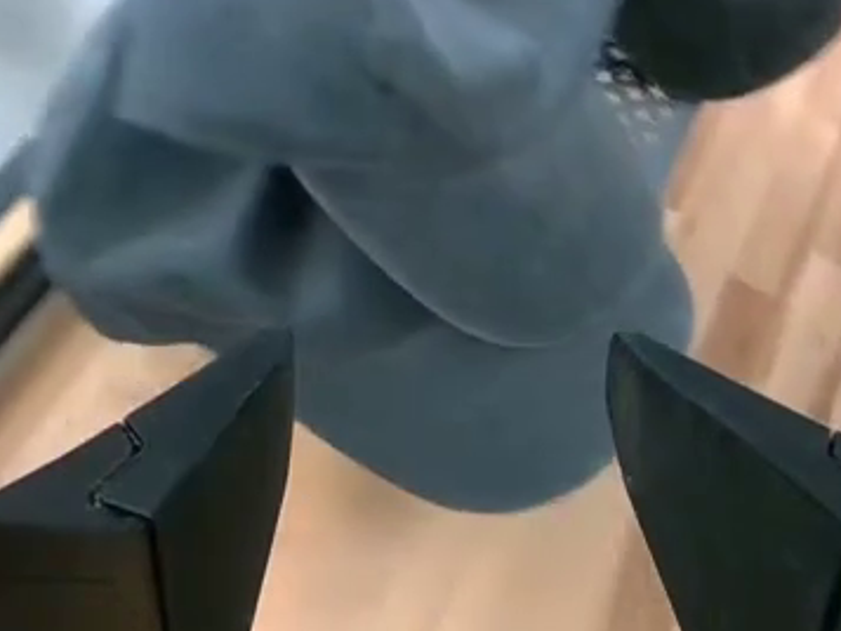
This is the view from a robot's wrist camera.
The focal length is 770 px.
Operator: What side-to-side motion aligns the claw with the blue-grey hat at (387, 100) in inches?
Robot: 0.4 left
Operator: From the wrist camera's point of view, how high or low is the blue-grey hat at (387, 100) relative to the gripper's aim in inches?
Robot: 0.9 up
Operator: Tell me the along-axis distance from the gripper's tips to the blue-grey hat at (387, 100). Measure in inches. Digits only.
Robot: 3.9
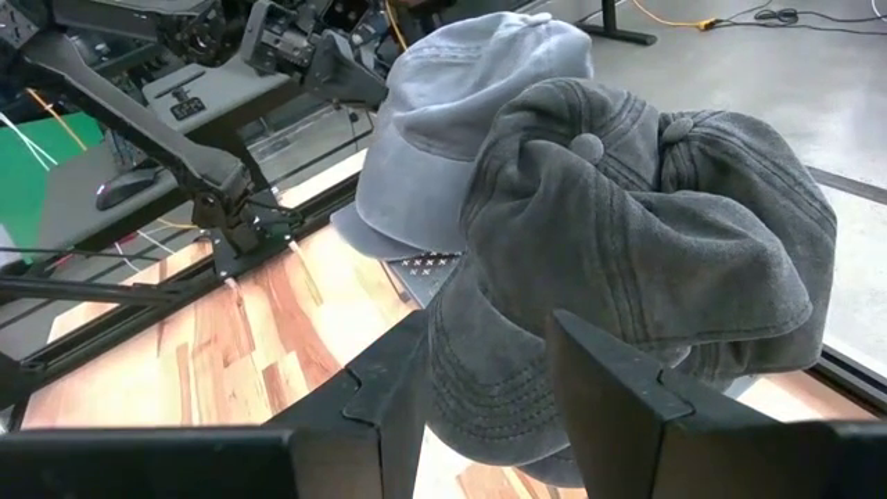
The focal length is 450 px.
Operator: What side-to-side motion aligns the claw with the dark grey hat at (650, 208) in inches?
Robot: 2.7 right
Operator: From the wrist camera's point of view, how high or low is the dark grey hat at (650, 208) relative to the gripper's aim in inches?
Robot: 0.3 up
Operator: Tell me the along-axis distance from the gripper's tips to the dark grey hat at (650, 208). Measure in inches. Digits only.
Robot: 3.1
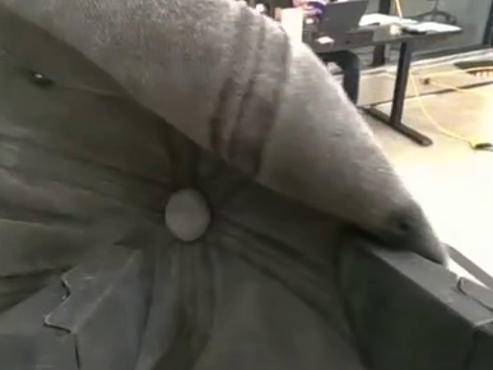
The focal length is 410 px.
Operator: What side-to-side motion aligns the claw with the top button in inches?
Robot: 0.7 left
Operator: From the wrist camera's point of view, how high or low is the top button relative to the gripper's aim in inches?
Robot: 0.3 up
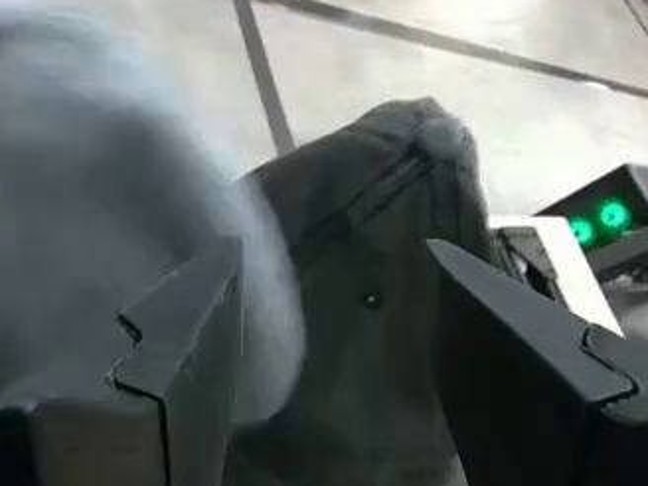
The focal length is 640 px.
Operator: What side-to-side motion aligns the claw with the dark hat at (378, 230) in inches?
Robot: 1.2 right
